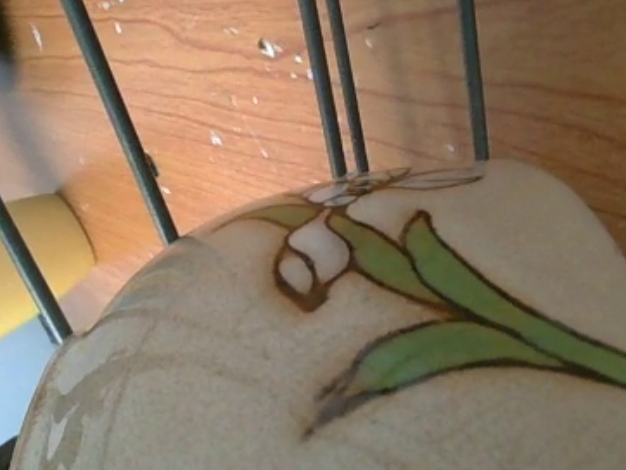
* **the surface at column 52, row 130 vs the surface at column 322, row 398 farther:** the surface at column 52, row 130
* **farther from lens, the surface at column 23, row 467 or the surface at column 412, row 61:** the surface at column 412, row 61
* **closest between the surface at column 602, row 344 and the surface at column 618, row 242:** the surface at column 602, row 344
